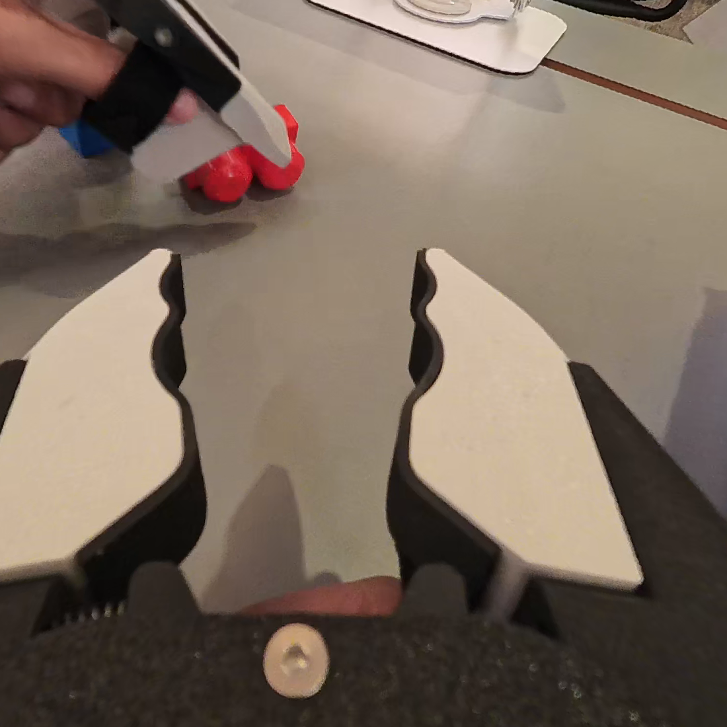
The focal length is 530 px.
what depth is the point at x=197, y=275 at
No need to be exact. Spell it out.
Twenty-four centimetres
what depth is the point at x=366, y=88 at
No need to be exact. Spell it out.
Thirty-seven centimetres
what depth is the point at x=400, y=354 at
No need to be exact. Spell it out.
Twenty-four centimetres
what depth is the point at x=297, y=357 at
No need to be exact. Spell it out.
Twenty-three centimetres
